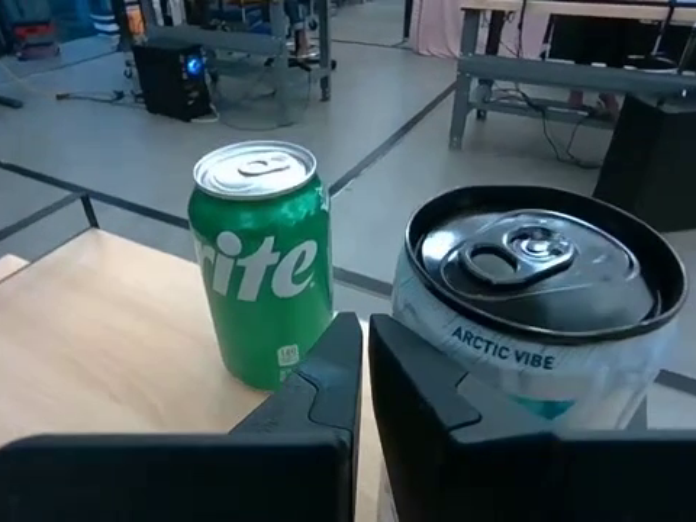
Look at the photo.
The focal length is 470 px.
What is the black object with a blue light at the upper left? A computer tower
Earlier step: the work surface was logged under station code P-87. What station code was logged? The station code logged was P-87.
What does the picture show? A black gripper is in front of two drink cans, one green and one pale with a dark top, by a light wooden surface in a workshop-like room.
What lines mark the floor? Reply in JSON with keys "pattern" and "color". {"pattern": "straight lines", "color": "black"}
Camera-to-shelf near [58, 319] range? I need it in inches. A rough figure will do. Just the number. 12
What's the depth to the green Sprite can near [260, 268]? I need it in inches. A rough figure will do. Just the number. 8
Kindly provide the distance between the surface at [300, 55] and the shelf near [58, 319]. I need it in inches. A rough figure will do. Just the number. 135
